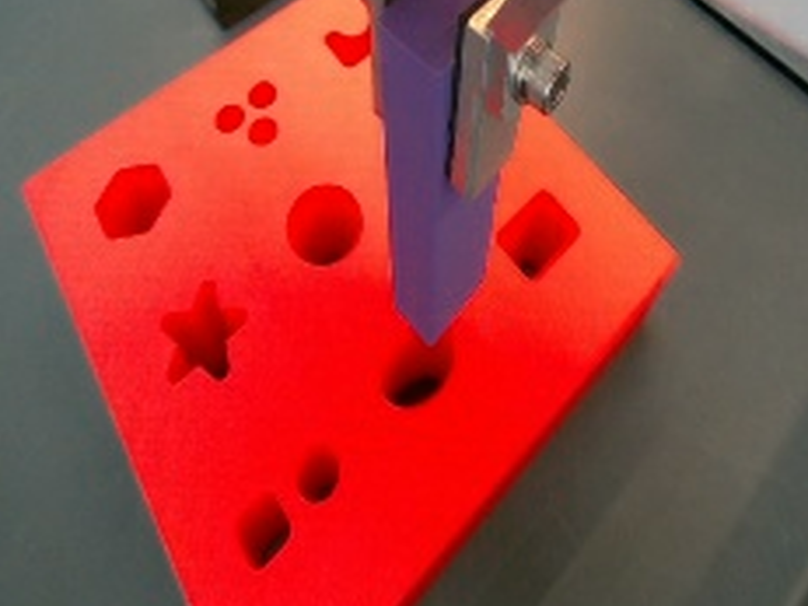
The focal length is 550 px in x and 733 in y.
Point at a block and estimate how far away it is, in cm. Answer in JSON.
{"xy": [306, 467], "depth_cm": 21.9}
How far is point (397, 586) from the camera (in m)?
0.19
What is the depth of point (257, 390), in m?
0.22
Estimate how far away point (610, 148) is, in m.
0.34
